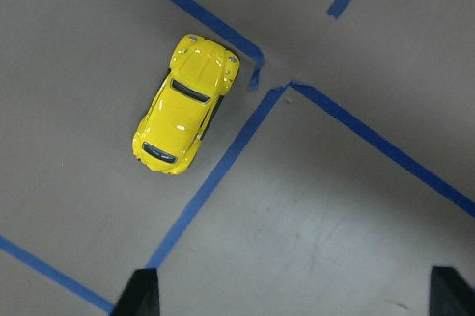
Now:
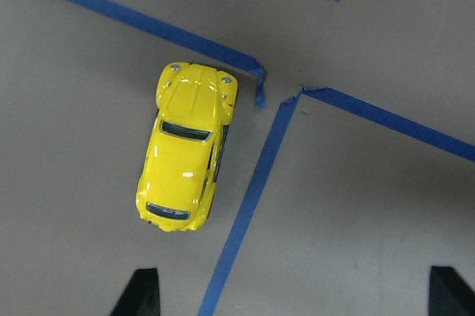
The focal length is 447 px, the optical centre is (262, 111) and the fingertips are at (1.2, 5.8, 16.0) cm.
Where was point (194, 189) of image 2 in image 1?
[185, 140]
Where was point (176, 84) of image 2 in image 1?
[190, 52]
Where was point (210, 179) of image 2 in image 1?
[199, 136]
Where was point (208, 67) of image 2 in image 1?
[218, 45]
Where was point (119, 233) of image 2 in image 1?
[111, 163]
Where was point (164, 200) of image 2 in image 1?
[158, 144]
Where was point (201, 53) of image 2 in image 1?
[215, 32]
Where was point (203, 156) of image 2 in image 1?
[199, 115]
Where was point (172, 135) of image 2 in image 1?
[178, 92]
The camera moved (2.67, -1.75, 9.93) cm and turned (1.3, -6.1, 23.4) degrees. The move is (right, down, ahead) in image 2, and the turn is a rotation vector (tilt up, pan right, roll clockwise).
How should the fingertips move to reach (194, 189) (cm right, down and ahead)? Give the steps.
Match in image 1: (185, 140)
Lens distortion: small
Corrected for the turn = (185, 140) rotated by (-1.3, 6.1, -23.4) degrees = (252, 168)
Parallax in x = 252 − 194 = 58 px
Pixels from centre = 252 − 262 = -10 px
Depth = (focal length × move right − pixels from centre × move ahead) / parallax = (447 × 2.67 − (-10) × 9.93) / 58 = (1193.49 − (-99.3)) / 58 = 1292.79 / 58 = 22.3 cm
Right of the camera = (x − centre x) × depth / focal length = (194 − 262) × 22.3 / 447 = -3.4 cm
Down from the camera = (y − centre y) × depth / focal length = (189 − 111) × 22.3 / 447 = 3.9 cm
From the fingertips = (right, down, depth) − fingertips = (-3.4, 3.9, 22.3) − (1.2, 5.8, 16.0) = (-4.6, -1.9, 6.3) cm
If I closed now, would that point be between the fingertips? no
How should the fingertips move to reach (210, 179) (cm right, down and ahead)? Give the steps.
Match in image 1: (199, 136)
Lens distortion: small
Corrected for the turn = (199, 136) rotated by (-1.3, 6.1, -23.4) degrees = (263, 159)
Parallax in x = 263 − 210 = 53 px
Pixels from centre = 263 − 262 = 1 px
Depth = (focal length × move right − pixels from centre × move ahead) / parallax = (447 × 2.67 − 1 × 9.93) / 53 = (1193.49 − 9.93) / 53 = 1183.56 / 53 = 22.3 cm
Right of the camera = (x − centre x) × depth / focal length = (210 − 262) × 22.3 / 447 = -2.6 cm
Down from the camera = (y − centre y) × depth / focal length = (179 − 111) × 22.3 / 447 = 3.4 cm
From the fingertips = (right, down, depth) − fingertips = (-2.6, 3.4, 22.3) − (1.2, 5.8, 16.0) = (-3.8, -2.4, 6.3) cm
If I closed now, would that point be between the fingertips? no
